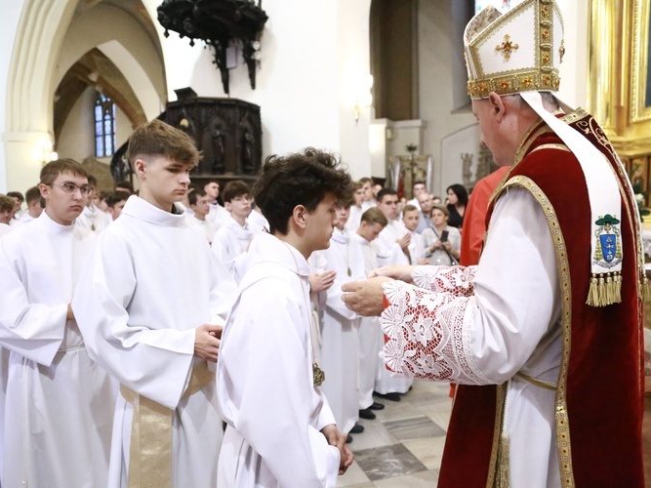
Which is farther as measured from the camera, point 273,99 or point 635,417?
point 273,99

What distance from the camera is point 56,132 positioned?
24.8 m

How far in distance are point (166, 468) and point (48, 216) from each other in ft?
4.98

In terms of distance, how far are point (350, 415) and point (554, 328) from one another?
321 cm

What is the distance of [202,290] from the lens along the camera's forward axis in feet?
7.90

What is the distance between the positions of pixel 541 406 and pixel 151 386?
141cm

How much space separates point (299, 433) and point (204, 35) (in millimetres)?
8812

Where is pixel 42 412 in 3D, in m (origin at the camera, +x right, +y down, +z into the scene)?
(-1.41, 0.84, 2.64)

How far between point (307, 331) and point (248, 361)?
0.66ft

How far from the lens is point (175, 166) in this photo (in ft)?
7.59

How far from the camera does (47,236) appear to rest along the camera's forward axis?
280cm

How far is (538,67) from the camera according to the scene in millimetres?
1554

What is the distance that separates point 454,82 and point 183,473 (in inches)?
621

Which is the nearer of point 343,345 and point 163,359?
point 163,359

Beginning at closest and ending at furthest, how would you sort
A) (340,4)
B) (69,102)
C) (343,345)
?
(343,345), (340,4), (69,102)

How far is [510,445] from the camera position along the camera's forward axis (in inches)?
60.1

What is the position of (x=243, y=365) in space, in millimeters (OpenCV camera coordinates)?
(-225, 334, 1466)

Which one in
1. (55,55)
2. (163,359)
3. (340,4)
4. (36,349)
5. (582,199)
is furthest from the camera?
(55,55)

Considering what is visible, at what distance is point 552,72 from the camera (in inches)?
62.3

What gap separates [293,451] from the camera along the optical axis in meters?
1.40

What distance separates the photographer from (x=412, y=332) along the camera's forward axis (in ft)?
4.87

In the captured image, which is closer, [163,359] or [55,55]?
[163,359]

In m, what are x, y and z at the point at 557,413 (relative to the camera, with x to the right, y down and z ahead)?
(0.62, 0.45, 1.43)
